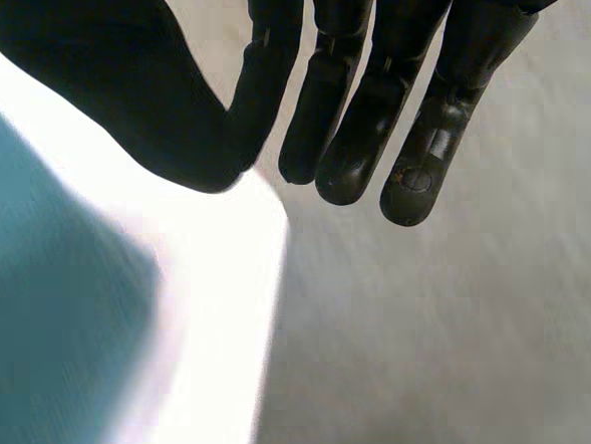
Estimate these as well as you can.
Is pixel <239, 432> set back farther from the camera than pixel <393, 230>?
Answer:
Nope.
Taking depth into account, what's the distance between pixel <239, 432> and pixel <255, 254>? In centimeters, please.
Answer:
The estimated distance from pixel <255, 254> to pixel <239, 432> is 19.6cm.
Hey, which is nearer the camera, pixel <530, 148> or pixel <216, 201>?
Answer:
In the depth comparison of pixel <530, 148> and pixel <216, 201>, the closer one is pixel <216, 201>.
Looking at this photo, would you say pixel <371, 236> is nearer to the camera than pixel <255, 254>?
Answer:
Nope.
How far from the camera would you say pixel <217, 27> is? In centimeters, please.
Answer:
The estimated depth of pixel <217, 27> from the camera is 52.3cm.
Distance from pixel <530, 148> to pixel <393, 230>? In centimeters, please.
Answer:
Between pixel <393, 230> and pixel <530, 148>, the distance is 23.3cm.
